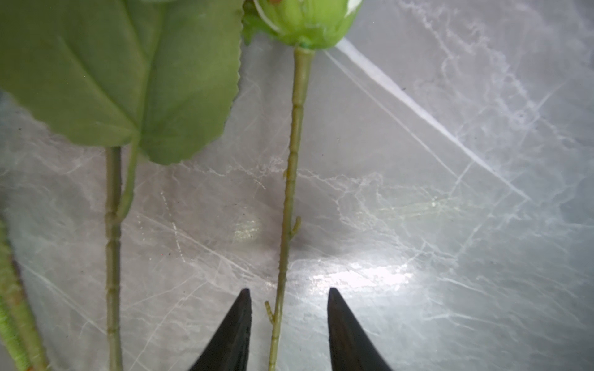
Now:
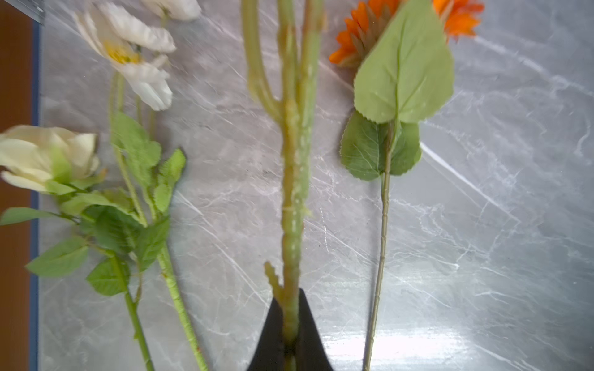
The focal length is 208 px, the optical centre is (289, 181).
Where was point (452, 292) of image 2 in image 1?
[386, 315]
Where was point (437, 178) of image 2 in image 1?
[375, 120]
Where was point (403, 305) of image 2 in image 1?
[308, 335]
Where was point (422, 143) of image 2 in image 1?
[345, 42]
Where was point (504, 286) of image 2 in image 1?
[475, 305]
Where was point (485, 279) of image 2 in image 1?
[444, 296]
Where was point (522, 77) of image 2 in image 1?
out of view
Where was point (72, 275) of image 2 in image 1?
out of view
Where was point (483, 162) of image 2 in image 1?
[477, 76]
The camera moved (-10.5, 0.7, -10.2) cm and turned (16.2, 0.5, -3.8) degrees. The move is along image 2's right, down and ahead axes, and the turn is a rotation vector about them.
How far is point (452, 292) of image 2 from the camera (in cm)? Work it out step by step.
Same point in image 1: (386, 315)
Lens distortion: small, but non-square pixels can throw off triangulation
Depth ≈ 19.4 cm
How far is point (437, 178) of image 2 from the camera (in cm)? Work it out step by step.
Same point in image 1: (375, 120)
Lens distortion: small
Corrected for the turn = (375, 120) rotated by (-16.2, -0.5, 3.8) degrees = (372, 186)
Disparity in x = 372 − 437 = -65 px
Pixels from centre = 372 − 289 = 83 px
Depth = (focal length × move right − pixels from centre × move ahead) ÷ disparity = (208 × (-10.5) − 83 × (-10.2)) ÷ (-65) = (-2184 − (-846.6)) ÷ (-65) = -1337.4 ÷ (-65) = 20.6 cm
